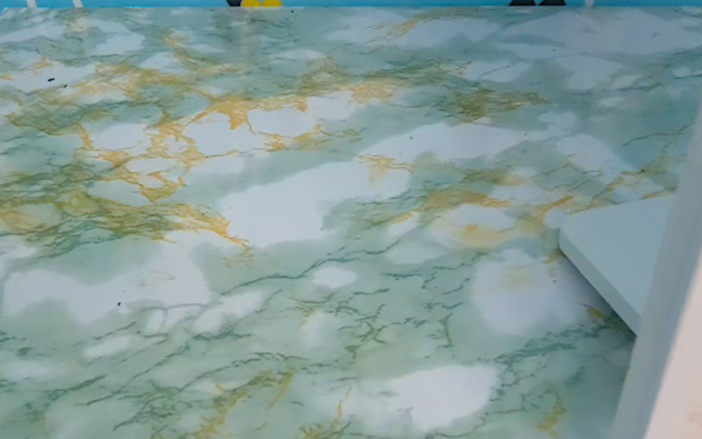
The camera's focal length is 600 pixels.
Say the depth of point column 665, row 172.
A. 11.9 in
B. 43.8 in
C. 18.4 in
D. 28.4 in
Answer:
A
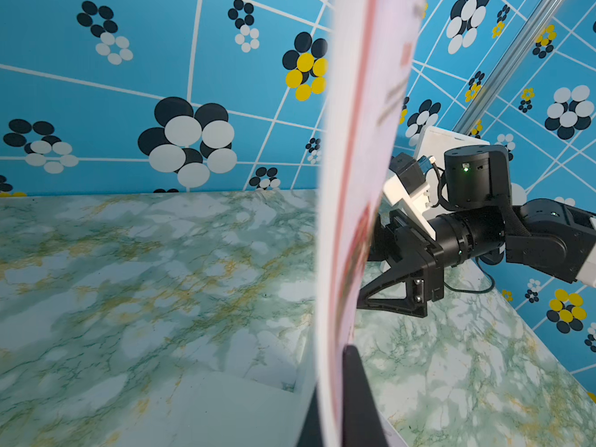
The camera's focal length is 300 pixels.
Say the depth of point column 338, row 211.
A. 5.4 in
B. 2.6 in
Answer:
B
